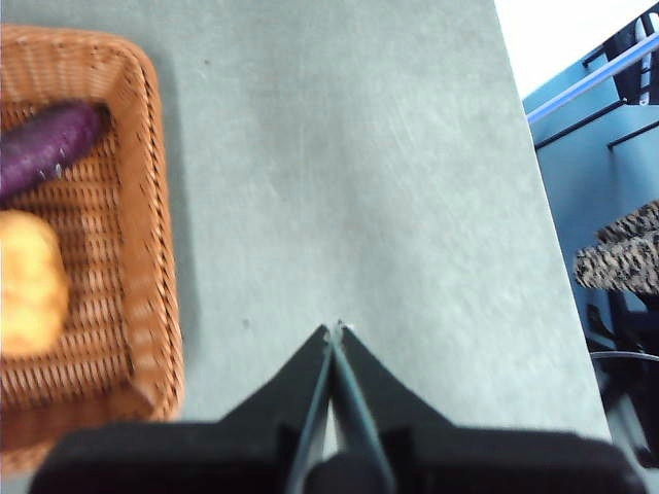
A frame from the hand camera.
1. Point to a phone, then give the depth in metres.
not found
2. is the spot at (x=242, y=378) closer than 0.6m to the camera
yes
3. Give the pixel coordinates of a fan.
no fan visible
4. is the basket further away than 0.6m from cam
no
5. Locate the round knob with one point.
no round knob in this image
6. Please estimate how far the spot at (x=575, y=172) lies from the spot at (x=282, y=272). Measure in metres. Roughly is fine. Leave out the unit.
1.59
